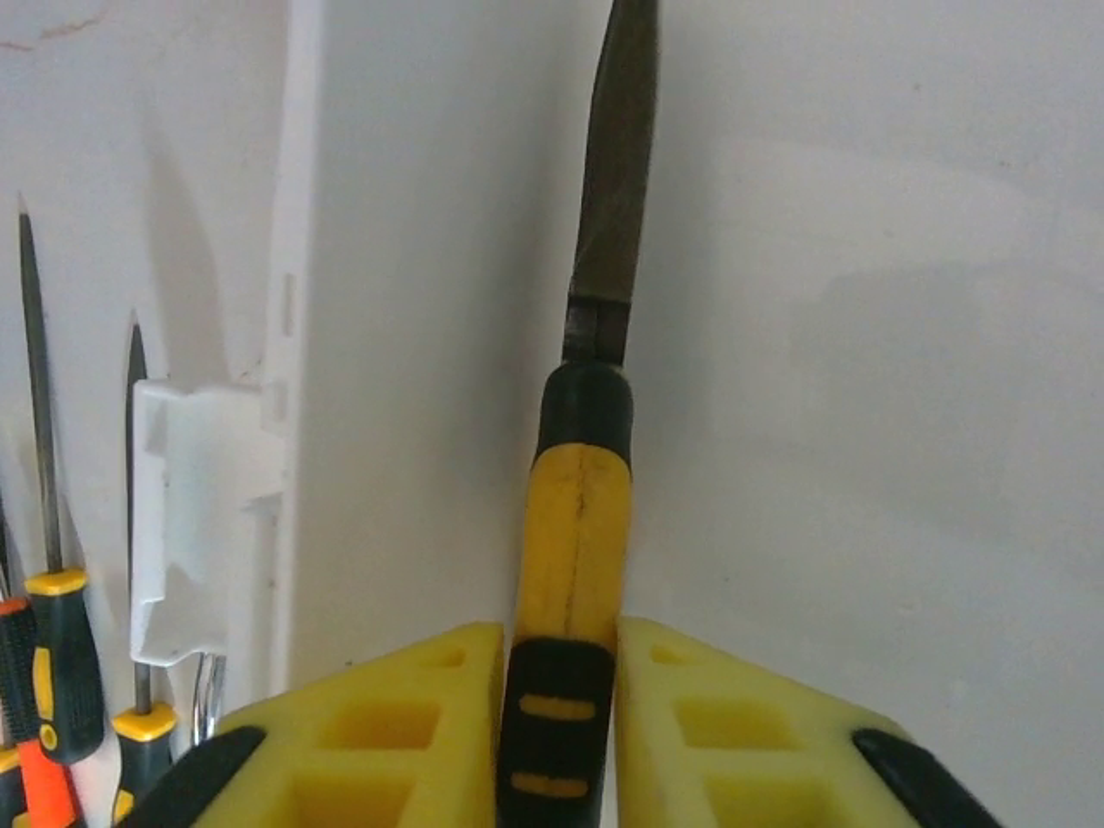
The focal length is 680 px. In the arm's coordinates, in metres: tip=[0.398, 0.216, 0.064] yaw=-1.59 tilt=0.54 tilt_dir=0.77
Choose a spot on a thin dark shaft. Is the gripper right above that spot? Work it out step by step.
Thin dark shaft: pixel (28, 266)
Where the gripper would land: (558, 656)
Error right in the picture ≈ -0.197 m
Error up in the picture ≈ 0.068 m
Picture right, in the arm's axes = (cos(yaw), sin(yaw)) = (cos(-1.59), sin(-1.59)) = (-0.019, -1.000)
Picture up, in the arm's axes = (-sin(yaw), cos(yaw)) = (1.000, -0.019)
Move = error right × picture right + error up × picture up = -0.197 × (-0.019, -1.000) + 0.068 × (1.000, -0.019) = (0.072, 0.196) m
Target = tip + move = (0.398, 0.216) + (0.072, 0.196) = (0.470, 0.412) m
Length of the move = √(0.072² + 0.196²) = 0.209 m
Lined up (within 0.02 m)? 0.209 ≥ 0.02, so no
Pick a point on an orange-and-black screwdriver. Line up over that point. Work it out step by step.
Orange-and-black screwdriver: pixel (66, 663)
Where the gripper would land: (558, 656)
Error right in the picture ≈ -0.182 m
Error up in the picture ≈ -0.055 m
Picture right, in the arm's axes = (cos(yaw), sin(yaw)) = (cos(-1.59), sin(-1.59)) = (-0.019, -1.000)
Picture up, in the arm's axes = (-sin(yaw), cos(yaw)) = (1.000, -0.019)
Move = error right × picture right + error up × picture up = -0.182 × (-0.019, -1.000) + (-0.055) × (1.000, -0.019) = (-0.052, 0.183) m
Target = tip + move = (0.398, 0.216) + (-0.052, 0.183) = (0.346, 0.399) m
Length of the move = √((-0.052)² + 0.183²) = 0.190 m
Lined up before moving (within 0.02 m)? 0.190 ≥ 0.02, so no
